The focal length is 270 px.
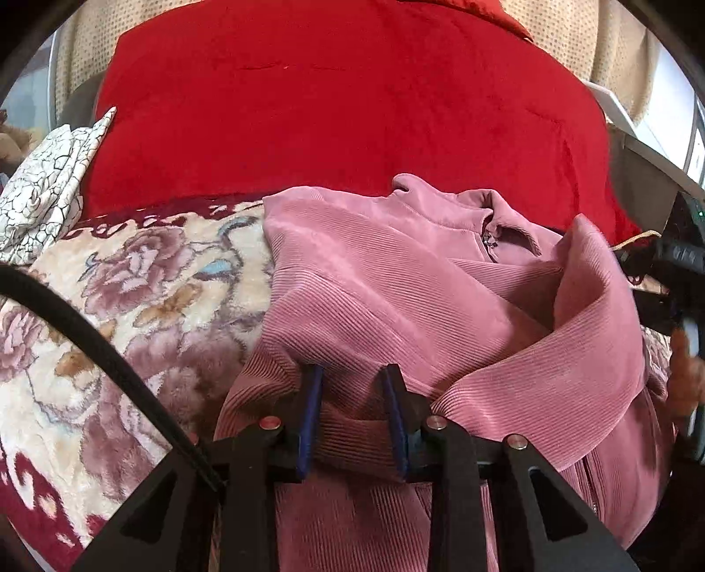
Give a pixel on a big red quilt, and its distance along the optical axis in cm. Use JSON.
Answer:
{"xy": [331, 110], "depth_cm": 34.5}

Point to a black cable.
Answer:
[88, 343]

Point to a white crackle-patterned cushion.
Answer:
(39, 193)

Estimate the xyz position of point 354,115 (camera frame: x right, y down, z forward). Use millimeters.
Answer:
(5, -293, 351)

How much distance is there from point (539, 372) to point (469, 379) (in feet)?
0.120

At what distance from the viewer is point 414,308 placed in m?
0.145

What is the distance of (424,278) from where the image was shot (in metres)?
0.157

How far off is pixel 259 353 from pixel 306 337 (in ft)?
0.083

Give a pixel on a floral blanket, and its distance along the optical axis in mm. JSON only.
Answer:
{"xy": [154, 308], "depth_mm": 166}

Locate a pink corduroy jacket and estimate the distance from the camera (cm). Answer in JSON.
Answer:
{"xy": [396, 286], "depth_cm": 15.1}

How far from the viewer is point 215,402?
0.393 ft

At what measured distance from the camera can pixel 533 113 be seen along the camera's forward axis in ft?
1.211

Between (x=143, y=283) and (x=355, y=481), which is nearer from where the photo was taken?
(x=355, y=481)

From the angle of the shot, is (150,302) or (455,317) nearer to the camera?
(455,317)

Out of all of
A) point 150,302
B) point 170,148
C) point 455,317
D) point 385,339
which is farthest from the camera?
point 170,148

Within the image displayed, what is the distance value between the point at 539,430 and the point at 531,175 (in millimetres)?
503

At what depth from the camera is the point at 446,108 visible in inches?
14.30

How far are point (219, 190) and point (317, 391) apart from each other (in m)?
0.363

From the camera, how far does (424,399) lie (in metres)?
0.091

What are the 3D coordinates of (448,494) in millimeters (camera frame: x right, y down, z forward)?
(23, 44, 48)

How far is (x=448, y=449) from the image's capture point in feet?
0.207

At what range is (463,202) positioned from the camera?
320 mm
